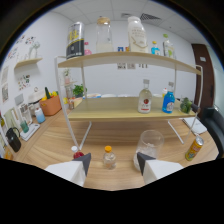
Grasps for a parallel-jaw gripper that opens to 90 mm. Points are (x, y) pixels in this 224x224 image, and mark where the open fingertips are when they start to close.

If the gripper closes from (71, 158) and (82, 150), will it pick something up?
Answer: Yes

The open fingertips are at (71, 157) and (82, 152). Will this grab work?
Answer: Yes

